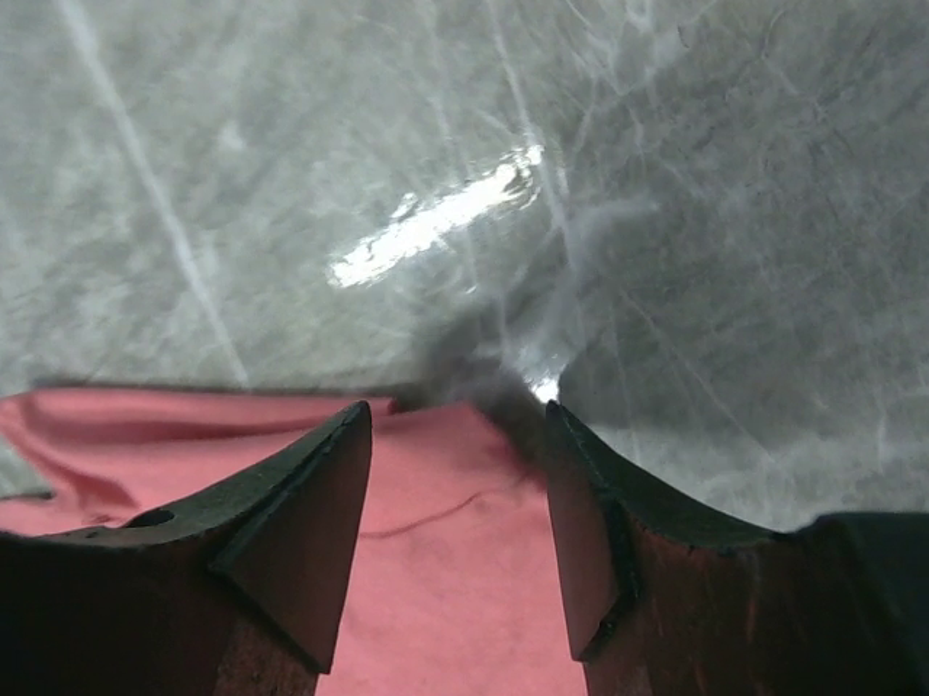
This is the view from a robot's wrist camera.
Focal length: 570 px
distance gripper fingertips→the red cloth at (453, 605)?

0.088 meters

